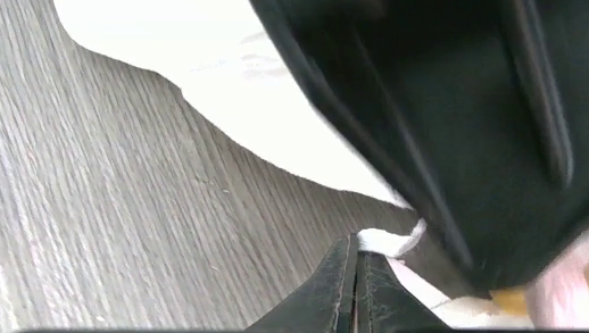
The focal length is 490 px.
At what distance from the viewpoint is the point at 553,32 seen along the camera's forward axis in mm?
59

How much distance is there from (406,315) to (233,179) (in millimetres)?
170

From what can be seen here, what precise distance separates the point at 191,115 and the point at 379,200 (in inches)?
4.11

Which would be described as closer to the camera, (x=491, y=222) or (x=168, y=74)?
(x=491, y=222)

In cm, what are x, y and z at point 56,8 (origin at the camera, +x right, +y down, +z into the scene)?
(-11.8, -7.9, 27.0)

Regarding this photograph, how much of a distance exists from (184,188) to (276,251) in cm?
5.2

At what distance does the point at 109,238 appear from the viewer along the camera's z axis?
22.3cm

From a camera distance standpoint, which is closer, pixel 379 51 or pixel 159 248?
pixel 379 51

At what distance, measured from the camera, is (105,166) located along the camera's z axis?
23.7cm

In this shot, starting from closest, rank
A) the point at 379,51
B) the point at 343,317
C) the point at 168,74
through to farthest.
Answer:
the point at 379,51 → the point at 343,317 → the point at 168,74

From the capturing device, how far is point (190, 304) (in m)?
0.216

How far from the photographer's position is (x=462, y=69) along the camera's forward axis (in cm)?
6.4

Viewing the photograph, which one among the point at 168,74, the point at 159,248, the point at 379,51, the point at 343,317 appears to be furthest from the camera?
the point at 168,74

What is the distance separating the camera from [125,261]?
22.0 cm

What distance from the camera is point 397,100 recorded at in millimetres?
69

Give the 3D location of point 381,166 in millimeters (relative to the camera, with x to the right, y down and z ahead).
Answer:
(13, 0, 75)

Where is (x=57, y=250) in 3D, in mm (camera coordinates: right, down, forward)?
(-97, 35, 217)

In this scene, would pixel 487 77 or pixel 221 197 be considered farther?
pixel 221 197

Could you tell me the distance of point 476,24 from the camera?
2.35 inches

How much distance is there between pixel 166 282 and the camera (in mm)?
219

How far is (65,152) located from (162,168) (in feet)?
0.136

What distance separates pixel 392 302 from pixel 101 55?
0.727ft
